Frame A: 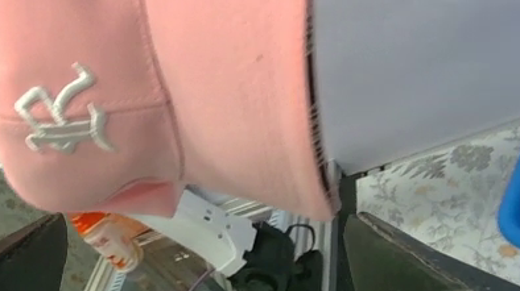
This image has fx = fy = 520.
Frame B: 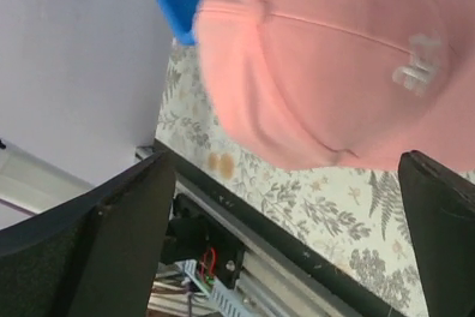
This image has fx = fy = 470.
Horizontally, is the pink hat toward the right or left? right
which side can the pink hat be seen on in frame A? left
